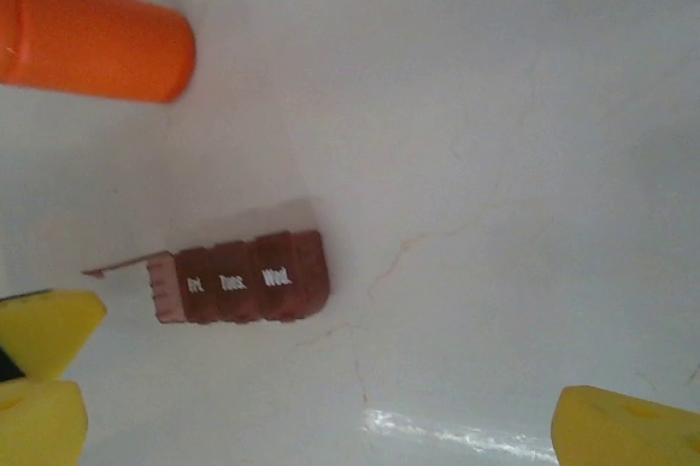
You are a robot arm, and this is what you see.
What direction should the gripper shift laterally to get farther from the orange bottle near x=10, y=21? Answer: Right
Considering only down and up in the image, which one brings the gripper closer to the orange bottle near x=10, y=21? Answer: Up
